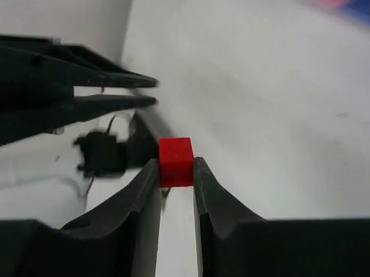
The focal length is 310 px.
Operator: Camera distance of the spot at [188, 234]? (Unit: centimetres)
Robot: 53cm or so.
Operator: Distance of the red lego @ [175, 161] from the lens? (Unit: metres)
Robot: The depth is 0.14m.
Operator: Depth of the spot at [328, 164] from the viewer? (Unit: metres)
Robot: That's 0.30m.
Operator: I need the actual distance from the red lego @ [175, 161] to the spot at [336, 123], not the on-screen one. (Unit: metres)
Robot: About 0.21m apart.
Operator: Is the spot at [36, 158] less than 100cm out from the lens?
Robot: yes
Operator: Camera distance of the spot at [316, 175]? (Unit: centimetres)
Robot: Roughly 31cm.
